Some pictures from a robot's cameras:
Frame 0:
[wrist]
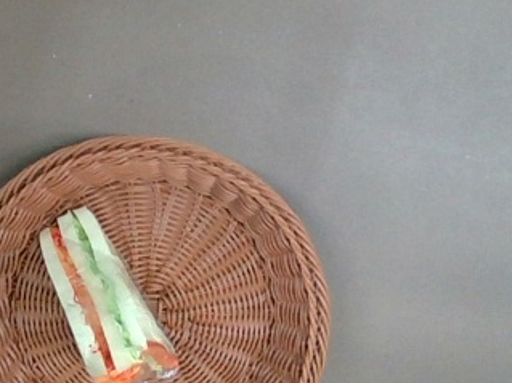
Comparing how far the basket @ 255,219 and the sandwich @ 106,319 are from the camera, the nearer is the sandwich.
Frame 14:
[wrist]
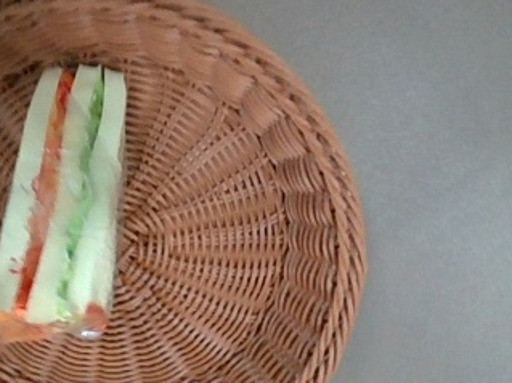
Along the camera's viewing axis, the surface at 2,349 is 38.0cm out.
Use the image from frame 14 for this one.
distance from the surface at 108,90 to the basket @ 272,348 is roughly 17.8cm
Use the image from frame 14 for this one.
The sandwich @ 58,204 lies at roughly 28.4cm from the camera.
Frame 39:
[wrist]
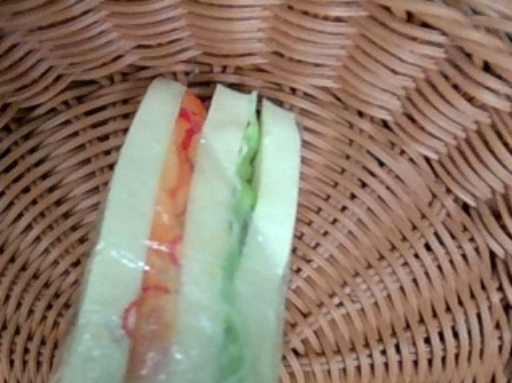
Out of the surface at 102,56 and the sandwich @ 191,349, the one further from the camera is the surface at 102,56.
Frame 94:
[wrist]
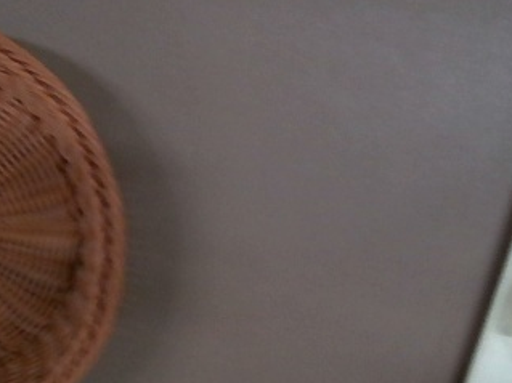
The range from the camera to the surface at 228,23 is 41.4cm.
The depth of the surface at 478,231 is 43.4cm.
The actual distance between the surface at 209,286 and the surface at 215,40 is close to 16.8cm.
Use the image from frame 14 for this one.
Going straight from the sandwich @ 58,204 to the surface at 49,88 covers 7.6cm.
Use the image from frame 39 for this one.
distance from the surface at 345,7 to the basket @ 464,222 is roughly 8.5cm
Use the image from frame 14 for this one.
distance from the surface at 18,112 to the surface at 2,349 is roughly 15.4cm
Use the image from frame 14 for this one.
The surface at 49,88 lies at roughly 32.5cm from the camera.
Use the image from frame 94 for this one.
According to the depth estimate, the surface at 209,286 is 43.8cm from the camera.
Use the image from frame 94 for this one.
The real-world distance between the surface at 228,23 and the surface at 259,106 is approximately 5.8cm.
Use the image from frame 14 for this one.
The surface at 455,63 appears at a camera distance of 36.5cm.
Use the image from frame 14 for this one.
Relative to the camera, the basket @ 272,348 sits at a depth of 37.2cm.
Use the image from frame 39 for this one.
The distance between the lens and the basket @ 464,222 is 21.0cm.
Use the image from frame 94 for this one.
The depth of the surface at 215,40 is 41.6cm.
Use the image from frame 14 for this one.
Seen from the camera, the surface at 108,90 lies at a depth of 32.7cm.
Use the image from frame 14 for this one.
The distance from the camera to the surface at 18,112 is 34.6cm.
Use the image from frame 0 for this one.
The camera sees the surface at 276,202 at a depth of 47.3cm.
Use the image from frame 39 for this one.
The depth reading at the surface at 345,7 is 16.5cm.
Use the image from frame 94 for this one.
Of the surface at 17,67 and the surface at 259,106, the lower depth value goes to the surface at 17,67.
